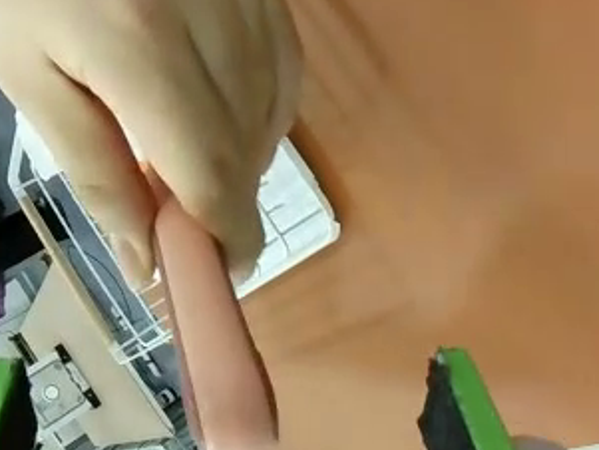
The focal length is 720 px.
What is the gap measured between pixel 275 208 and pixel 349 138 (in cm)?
16.2

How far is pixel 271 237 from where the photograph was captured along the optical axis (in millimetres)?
784

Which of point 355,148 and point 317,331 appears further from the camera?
point 317,331

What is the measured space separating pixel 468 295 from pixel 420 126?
5.98 inches

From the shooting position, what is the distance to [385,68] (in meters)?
0.548

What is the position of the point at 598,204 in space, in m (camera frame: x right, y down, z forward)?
(0.201, -0.012, 0.460)

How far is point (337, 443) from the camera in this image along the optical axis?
2.945ft

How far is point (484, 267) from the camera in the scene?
0.570 meters

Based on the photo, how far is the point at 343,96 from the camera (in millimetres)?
599

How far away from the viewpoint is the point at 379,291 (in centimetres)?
68.7

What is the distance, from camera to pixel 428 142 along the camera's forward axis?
552 mm

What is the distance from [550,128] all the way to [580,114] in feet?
0.090

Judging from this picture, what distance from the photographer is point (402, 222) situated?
2.028 feet

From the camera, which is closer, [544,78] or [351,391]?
[544,78]

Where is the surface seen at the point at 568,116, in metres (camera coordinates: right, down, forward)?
(0.176, -0.069, 0.446)

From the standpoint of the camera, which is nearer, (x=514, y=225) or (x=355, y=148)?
(x=514, y=225)

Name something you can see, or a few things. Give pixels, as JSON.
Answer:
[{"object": "pink handle", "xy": [217, 369]}]

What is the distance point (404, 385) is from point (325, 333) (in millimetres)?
113
